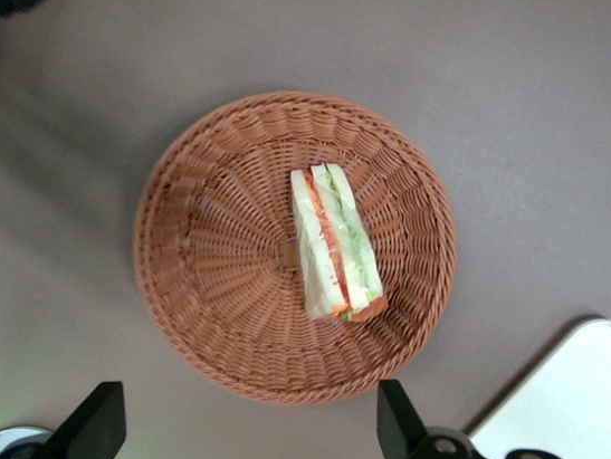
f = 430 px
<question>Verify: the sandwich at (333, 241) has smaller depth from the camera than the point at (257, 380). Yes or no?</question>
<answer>Yes</answer>
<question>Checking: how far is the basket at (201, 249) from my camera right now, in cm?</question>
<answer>43.4 centimeters</answer>
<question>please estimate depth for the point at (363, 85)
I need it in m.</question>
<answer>0.409 meters</answer>
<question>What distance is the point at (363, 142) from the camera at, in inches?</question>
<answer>15.2 inches</answer>
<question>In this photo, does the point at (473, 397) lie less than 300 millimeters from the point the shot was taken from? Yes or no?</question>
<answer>No</answer>
